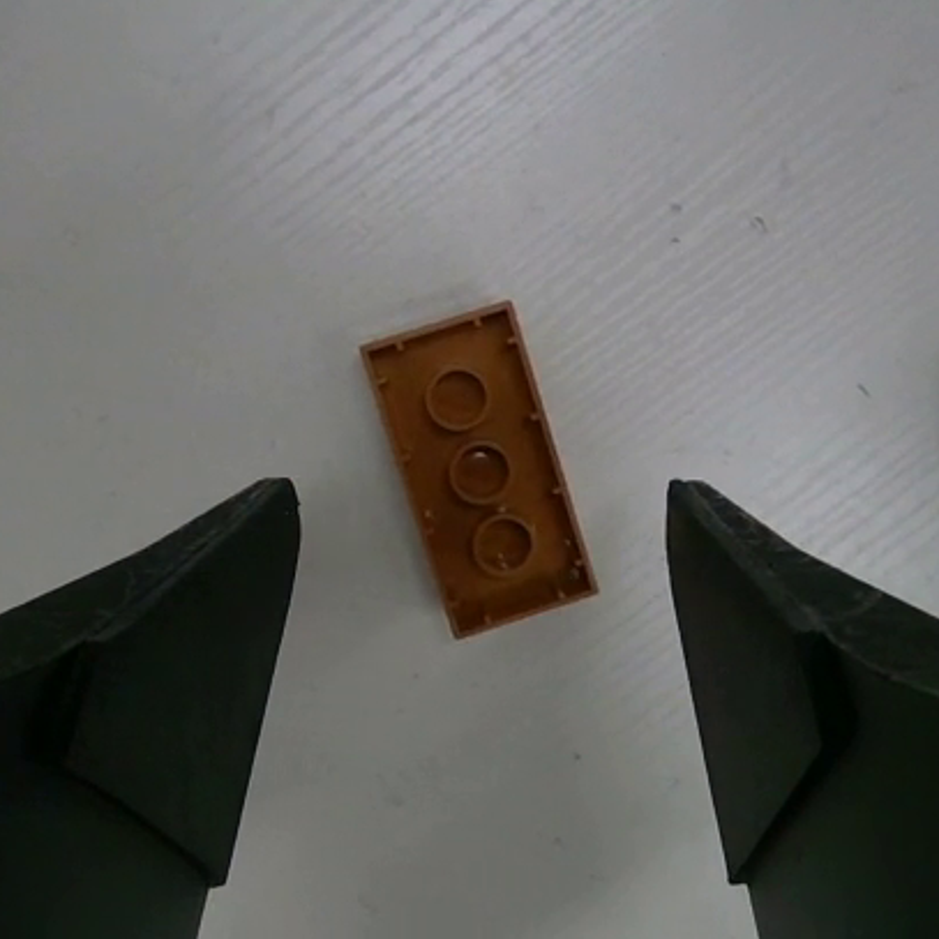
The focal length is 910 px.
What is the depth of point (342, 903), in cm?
20.4
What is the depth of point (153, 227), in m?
0.182
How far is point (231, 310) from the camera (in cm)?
18.5
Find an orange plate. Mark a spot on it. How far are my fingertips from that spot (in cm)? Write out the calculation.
Where the fingertips would meet: at (476, 496), depth: about 14.9 cm
Orange plate: at (451, 384), depth: about 18.2 cm
Ahead = object depth - fingertip depth = 18.2 - 14.9 = 3.3 cm
Right of the fingertips: about -0.6 cm
Down from the fingertips: about -1.9 cm
Distance = sqrt(ahead^2 + right^2 + down^2) = sqrt(3.3^2 + (-0.6)^2 + (-1.9)^2) = 3.9 cm
